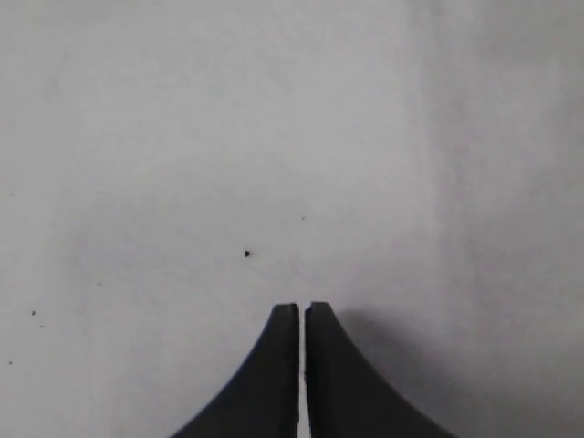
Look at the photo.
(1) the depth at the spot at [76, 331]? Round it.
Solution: 0.17 m
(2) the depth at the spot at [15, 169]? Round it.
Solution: 0.19 m
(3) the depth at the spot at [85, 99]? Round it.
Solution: 0.18 m
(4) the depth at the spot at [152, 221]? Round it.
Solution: 0.16 m
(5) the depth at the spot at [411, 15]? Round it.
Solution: 0.14 m
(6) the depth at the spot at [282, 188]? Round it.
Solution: 0.14 m
